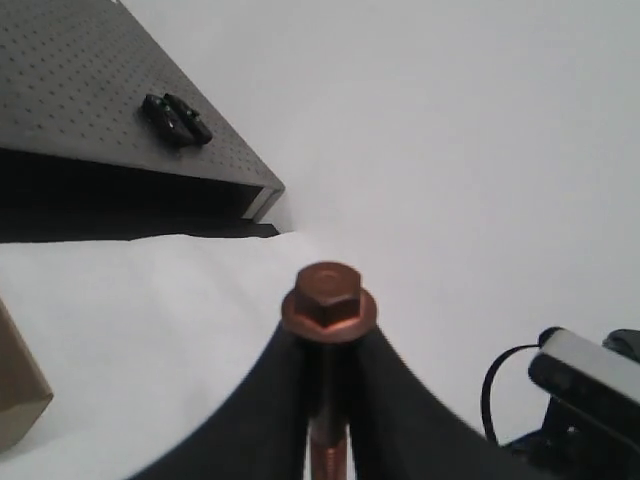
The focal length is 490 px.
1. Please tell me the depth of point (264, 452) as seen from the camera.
Approx. 6.5 cm
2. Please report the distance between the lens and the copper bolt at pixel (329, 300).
Approx. 9.7 cm
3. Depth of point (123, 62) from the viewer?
Approx. 80.9 cm
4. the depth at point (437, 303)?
Approx. 77.5 cm
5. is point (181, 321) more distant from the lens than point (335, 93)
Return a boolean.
False
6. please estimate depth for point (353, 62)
Approx. 83.7 cm
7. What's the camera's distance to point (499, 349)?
Approx. 73.3 cm
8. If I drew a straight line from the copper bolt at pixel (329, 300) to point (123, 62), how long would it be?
Approx. 82.7 cm
